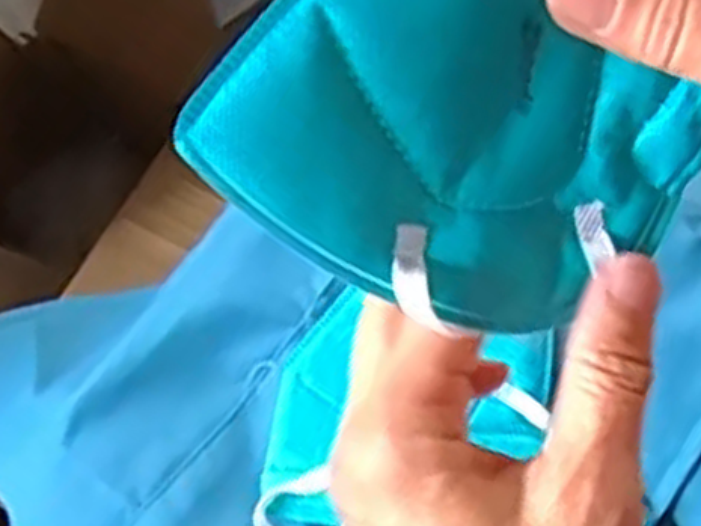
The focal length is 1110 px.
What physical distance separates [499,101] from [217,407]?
0.824 ft

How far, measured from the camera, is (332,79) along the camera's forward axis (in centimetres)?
24.7

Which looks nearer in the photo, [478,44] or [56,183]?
[478,44]

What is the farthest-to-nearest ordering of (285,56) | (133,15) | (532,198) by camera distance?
(133,15), (532,198), (285,56)

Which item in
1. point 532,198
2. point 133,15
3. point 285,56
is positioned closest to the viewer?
point 285,56

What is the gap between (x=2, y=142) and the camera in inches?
34.68

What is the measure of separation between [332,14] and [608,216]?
8.8cm

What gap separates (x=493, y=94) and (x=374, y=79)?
1.18 inches

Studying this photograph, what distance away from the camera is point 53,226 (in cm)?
91.6

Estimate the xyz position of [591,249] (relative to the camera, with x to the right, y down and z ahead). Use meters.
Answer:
(0.061, -0.003, 0.275)

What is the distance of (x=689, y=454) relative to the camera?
41.6 cm

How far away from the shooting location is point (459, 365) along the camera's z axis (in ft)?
0.888

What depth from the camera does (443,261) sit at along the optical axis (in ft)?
0.875

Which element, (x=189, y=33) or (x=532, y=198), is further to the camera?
(x=189, y=33)

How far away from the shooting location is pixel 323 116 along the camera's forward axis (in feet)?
0.818

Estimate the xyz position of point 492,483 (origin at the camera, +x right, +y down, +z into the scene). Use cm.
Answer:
(3.3, 5.1, 26.0)

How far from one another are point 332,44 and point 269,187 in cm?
3.5

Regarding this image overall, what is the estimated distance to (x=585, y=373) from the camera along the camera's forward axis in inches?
10.34

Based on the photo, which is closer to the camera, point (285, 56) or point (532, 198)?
point (285, 56)

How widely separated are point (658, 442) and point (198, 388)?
189 millimetres

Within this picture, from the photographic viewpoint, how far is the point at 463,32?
250 mm

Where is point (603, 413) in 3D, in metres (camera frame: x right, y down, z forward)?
(0.059, 0.035, 0.256)

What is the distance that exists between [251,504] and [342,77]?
9.74 inches
